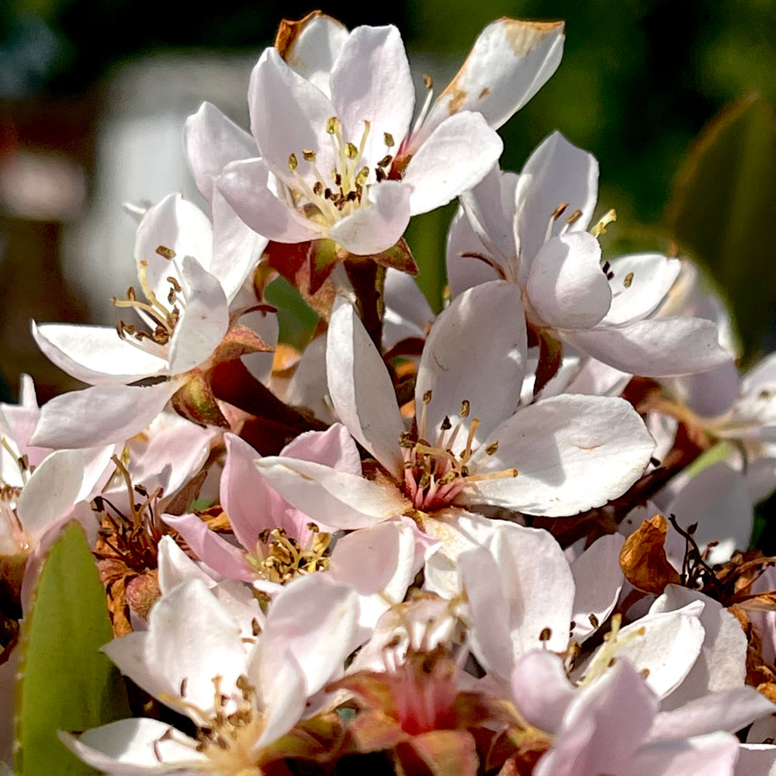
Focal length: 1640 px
Judging by the image, how wide do you think the pink-tinged petal at pixel (564, 455) is? -> 0.3 in
What would the pink-tinged petal at pixel (564, 455) measure tip to tip? -> 0.5 in
From the camera, how far is the pink-tinged petal at pixel (564, 455)? -> 3.9 in
What's the range from the camera to the cluster of stamens at pixel (441, 460)? -> 4.1 in
